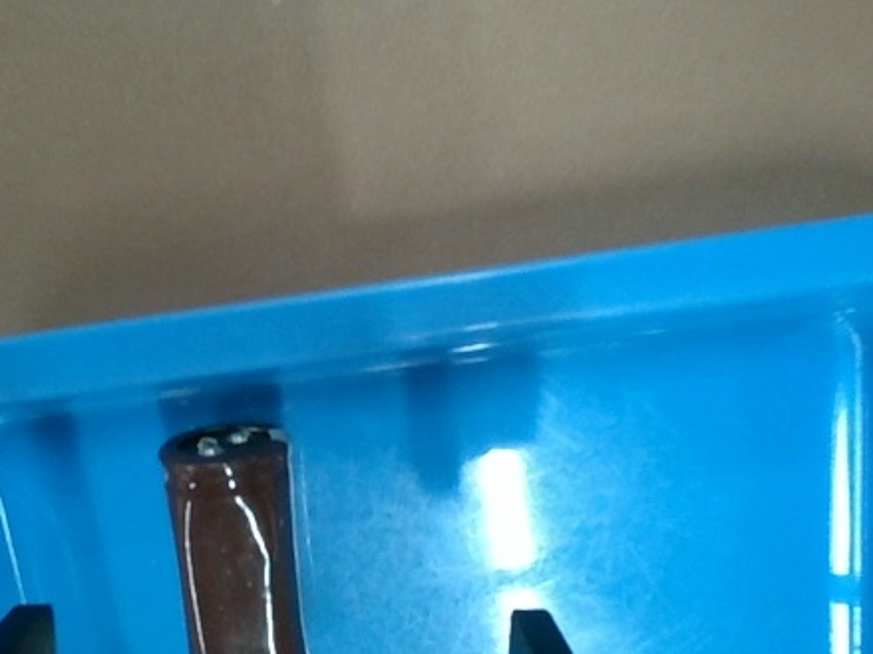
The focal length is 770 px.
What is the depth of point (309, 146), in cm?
17.7
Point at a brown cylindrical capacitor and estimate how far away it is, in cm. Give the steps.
Pixel: (235, 563)
Opposite edges: (181, 576), (295, 559)
Size in the image = √((295 − 181)² + (576 − 559)²) = 115 px
True size ≈ 2.6 cm
Depth = focal length × true size / size in the image = 770 × 2.6 / 115 = 17.4 cm
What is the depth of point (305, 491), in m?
0.19
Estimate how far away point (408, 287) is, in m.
0.15
